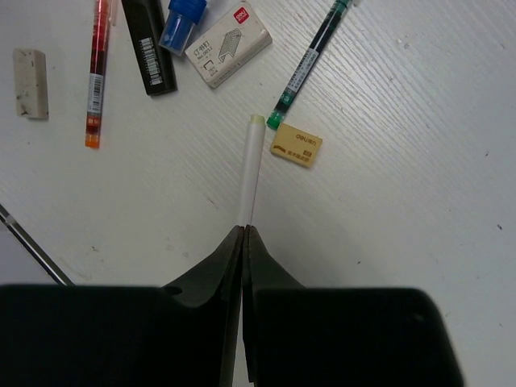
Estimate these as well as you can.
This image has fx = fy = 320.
Only counting the approach direction, the green pen at (291, 93) is forward of the fingertip plane by 11.5 cm.
The straight-line distance between the gripper tips and the beige eraser at (296, 145) is 9.7 cm.
The side-to-side move that centers the gripper on the green pen at (291, 93) is 2.9 cm to the right.
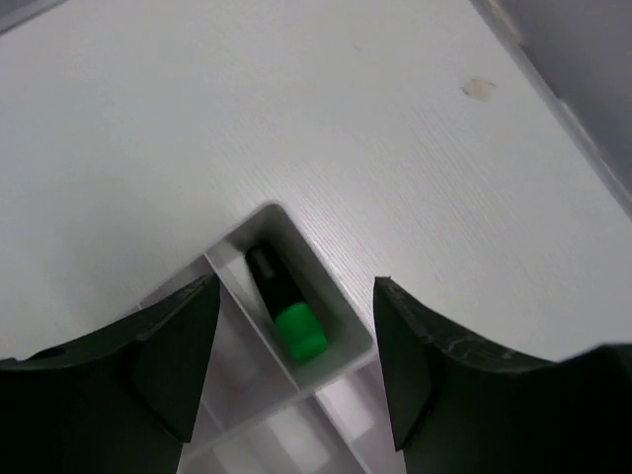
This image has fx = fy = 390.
Only counting the approach direction, the green-capped black highlighter at (299, 328) is forward of the fingertip plane by 3.7 cm.
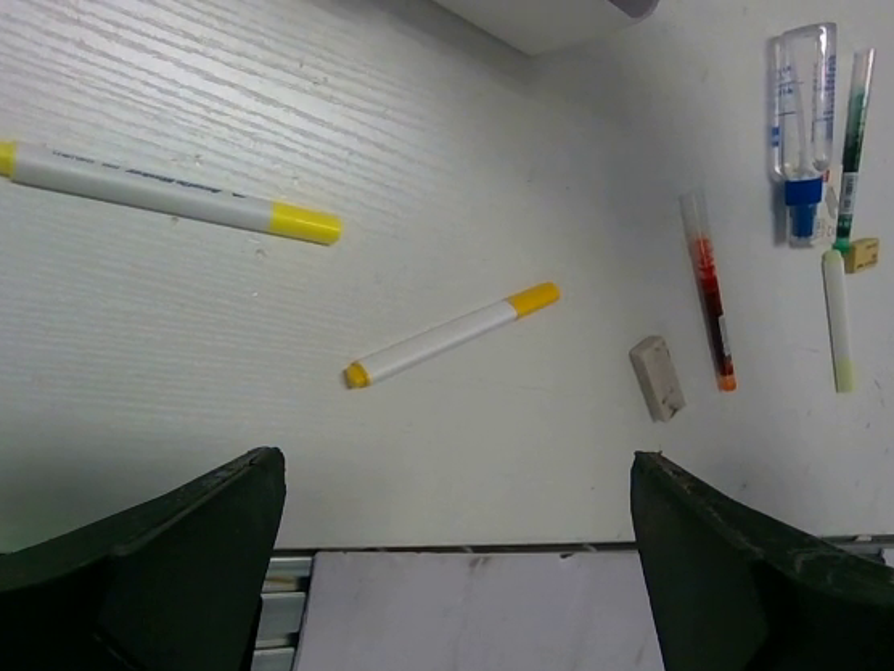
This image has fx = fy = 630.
Only counting the approach direction, the beige eraser at (652, 358) is forward of the fingertip plane by 18.0 cm.
